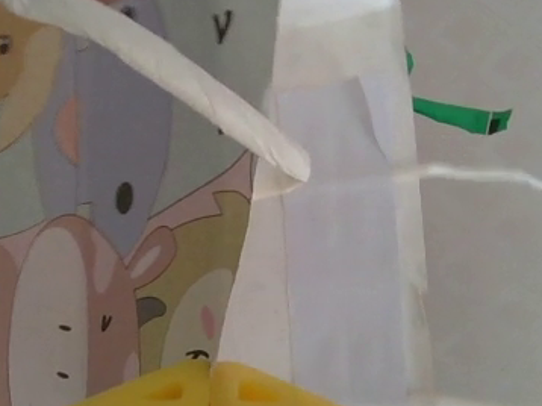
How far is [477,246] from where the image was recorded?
0.499 m

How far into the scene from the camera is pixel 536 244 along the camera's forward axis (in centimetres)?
48.3

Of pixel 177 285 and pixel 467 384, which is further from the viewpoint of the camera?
pixel 467 384

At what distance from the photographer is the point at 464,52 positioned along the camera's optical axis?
511 mm

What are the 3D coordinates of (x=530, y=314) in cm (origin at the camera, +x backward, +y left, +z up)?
(-48.3, -20.0, -8.7)

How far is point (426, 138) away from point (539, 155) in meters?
0.086

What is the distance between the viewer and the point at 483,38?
1.659 ft

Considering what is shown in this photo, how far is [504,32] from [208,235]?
1.553ft

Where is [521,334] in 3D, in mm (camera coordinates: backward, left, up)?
(-485, -194, -103)

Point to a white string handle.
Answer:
[73, 15]

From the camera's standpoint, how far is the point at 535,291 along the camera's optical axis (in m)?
0.482

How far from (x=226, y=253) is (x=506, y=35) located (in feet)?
1.554

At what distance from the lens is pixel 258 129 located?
0.090 metres

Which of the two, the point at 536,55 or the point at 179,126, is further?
the point at 536,55

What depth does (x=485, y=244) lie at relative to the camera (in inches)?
19.57

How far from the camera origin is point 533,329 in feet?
1.581

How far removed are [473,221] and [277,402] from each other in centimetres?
45.5
